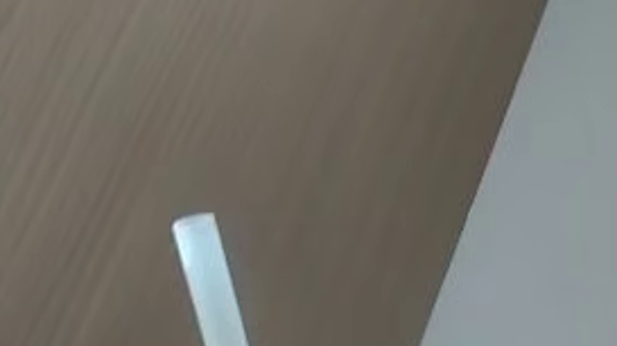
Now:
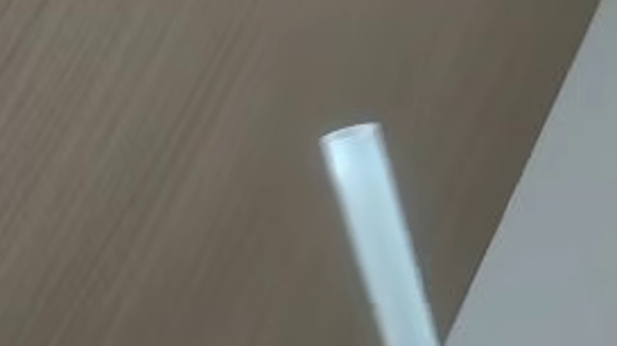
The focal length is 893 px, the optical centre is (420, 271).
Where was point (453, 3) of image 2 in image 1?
[365, 78]
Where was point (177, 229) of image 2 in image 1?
[102, 312]
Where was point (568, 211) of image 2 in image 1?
[508, 260]
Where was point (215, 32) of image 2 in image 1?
[122, 132]
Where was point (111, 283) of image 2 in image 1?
out of view
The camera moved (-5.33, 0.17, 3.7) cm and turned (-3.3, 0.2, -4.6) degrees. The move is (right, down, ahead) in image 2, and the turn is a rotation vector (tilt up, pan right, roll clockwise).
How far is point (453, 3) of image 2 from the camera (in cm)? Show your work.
In image 1: (365, 78)
Lens distortion: small
Corrected for the turn = (365, 78) rotated by (3.3, -0.2, 4.6) degrees = (379, 19)
Parallax in x = 379 - 453 = -74 px
Pixels from centre = 379 - 420 = -41 px
Depth = (focal length * move right - pixels from centre * move ahead) / parallax = (893 * (-5.33) - (-41) * 3.7) / (-74) = (-4759.69 - (-151.7)) / (-74) = -4607.99 / (-74) = 62.3 cm
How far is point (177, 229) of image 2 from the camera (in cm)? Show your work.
In image 1: (102, 312)
Lens distortion: small
Corrected for the turn = (102, 312) rotated by (3.3, -0.2, 4.6) degrees = (98, 235)
Parallax in x = 98 - 177 = -79 px
Pixels from centre = 98 - 420 = -322 px
Depth = (focal length * move right - pixels from centre * move ahead) / parallax = (893 * (-5.33) - (-322) * 3.7) / (-79) = (-4759.69 - (-1191.4)) / (-79) = -3568.29 / (-79) = 45.2 cm
